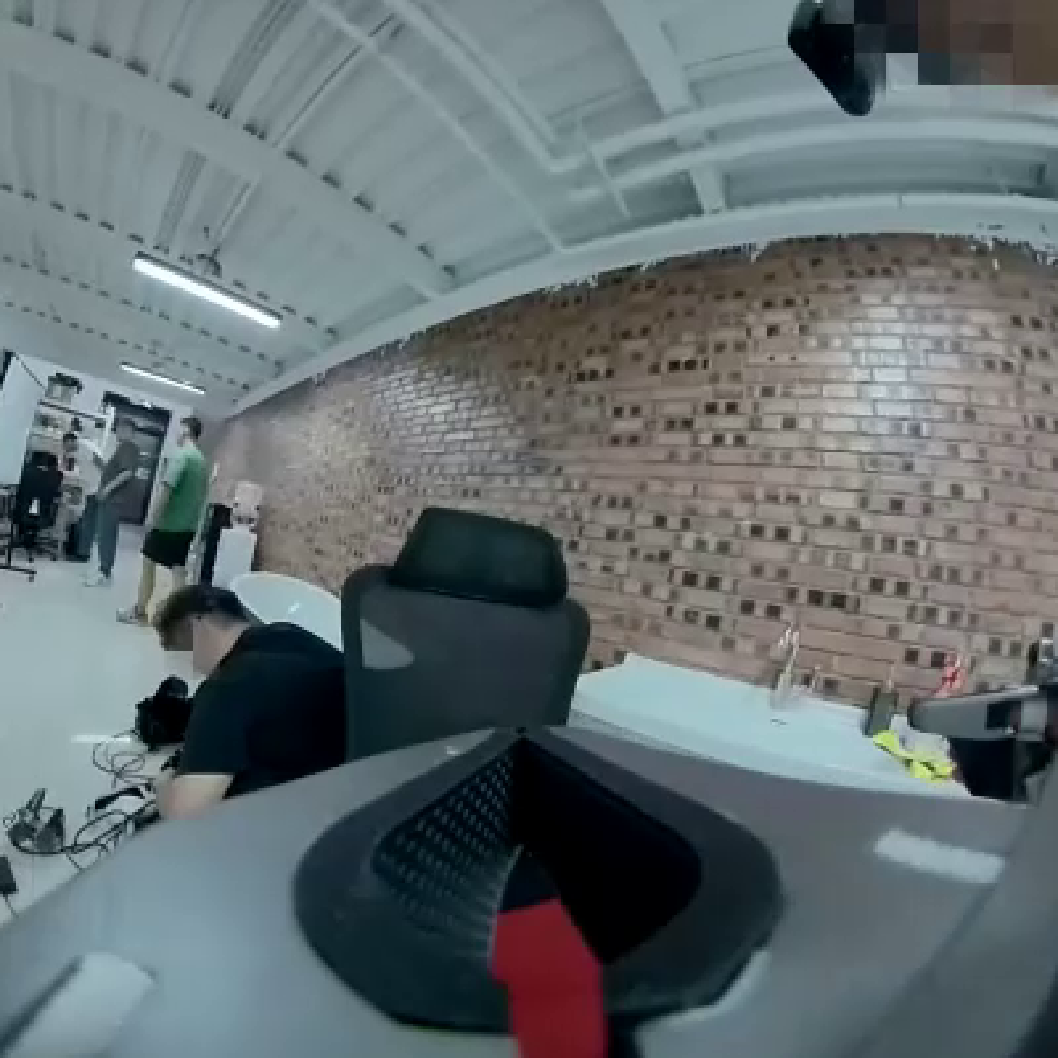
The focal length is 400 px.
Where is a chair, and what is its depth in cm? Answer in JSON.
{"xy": [466, 622], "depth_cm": 76.4}
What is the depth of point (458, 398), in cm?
206.5
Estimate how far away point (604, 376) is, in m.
1.544
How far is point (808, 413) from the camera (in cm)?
106.7
